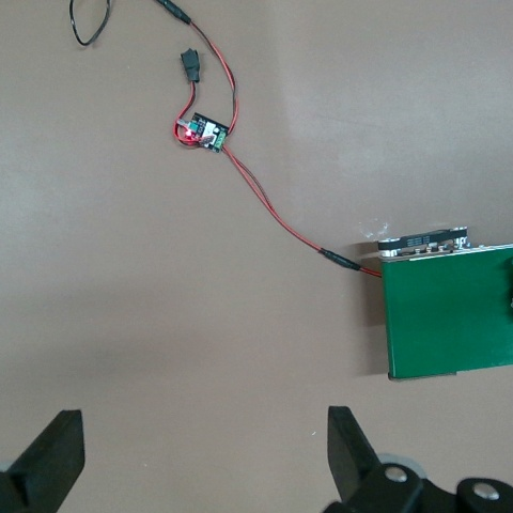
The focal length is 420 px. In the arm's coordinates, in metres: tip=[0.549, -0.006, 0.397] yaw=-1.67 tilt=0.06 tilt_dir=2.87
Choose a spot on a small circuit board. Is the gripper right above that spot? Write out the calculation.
Small circuit board: at (211, 134)
Going straight down, the gripper lands at: (229, 263)
Gap right in the image ≈ -0.020 m
Gap up in the image ≈ 0.170 m
Image right, in the arm's axes = (cos(yaw), sin(yaw)) = (cos(-1.67), sin(-1.67)) = (-0.099, -0.995)
Image up, in the arm's axes = (-sin(yaw), cos(yaw)) = (0.995, -0.099)
Move = gap right × image right + gap up × image up = -0.020 × (-0.099, -0.995) + 0.170 × (0.995, -0.099) = (0.171, 0.003) m
New position = tip + move = (0.549, -0.006) + (0.171, 0.003) = (0.720, -0.003) m
Length of the move = √(0.171² + 0.003²) = 0.171 m
Lined up (within 0.02 m)? 0.171 ≥ 0.02, so no
